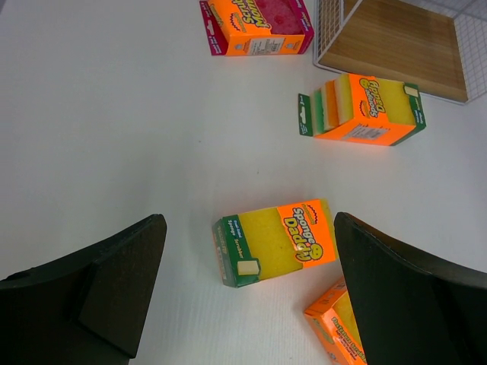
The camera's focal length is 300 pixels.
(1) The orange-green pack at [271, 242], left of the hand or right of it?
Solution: Right, no doubt.
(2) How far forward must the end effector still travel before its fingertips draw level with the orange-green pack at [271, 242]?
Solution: That'd be 68mm.
